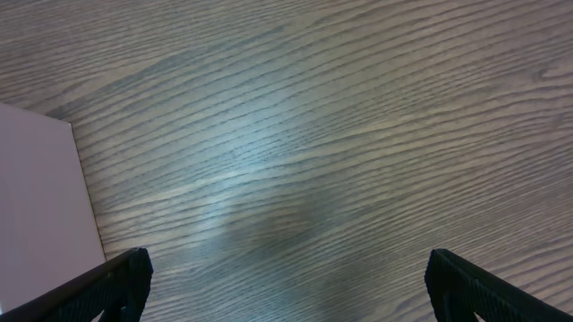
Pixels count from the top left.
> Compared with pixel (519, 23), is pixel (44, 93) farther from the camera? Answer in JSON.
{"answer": false}
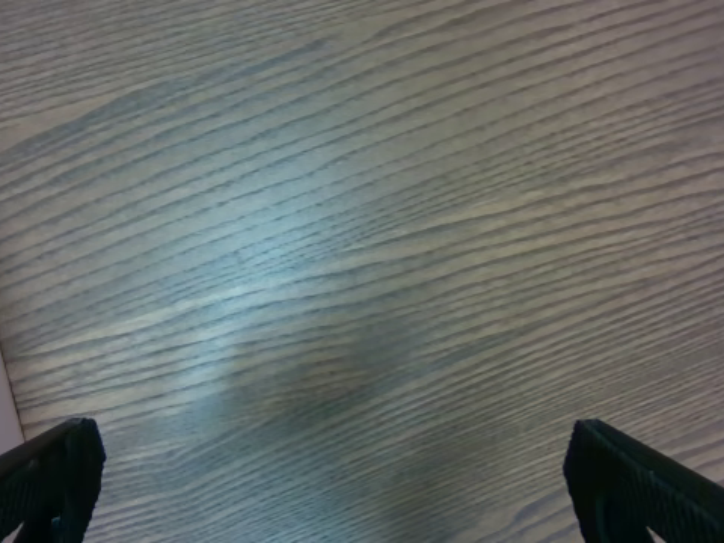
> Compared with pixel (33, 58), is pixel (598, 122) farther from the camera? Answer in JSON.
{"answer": true}
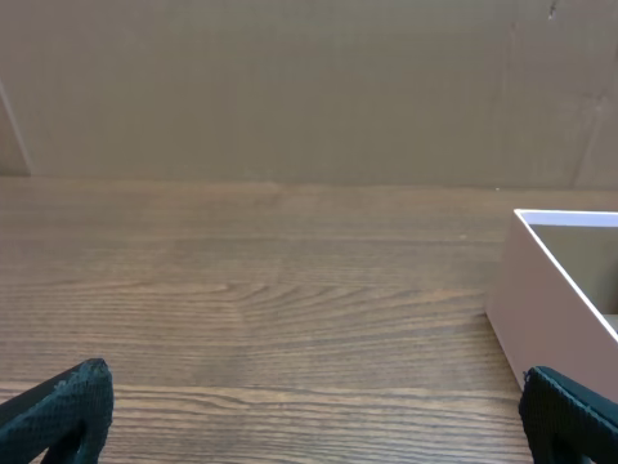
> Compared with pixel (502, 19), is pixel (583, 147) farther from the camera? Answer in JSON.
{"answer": true}
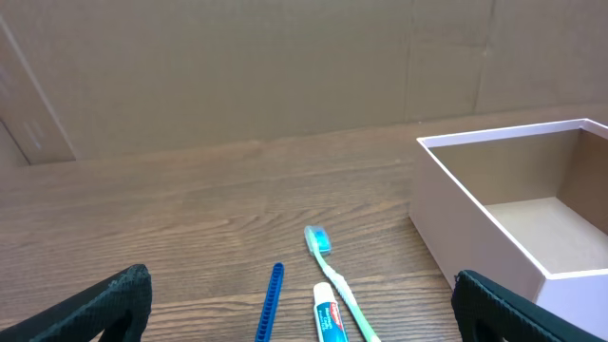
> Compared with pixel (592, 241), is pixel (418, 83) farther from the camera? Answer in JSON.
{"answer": true}
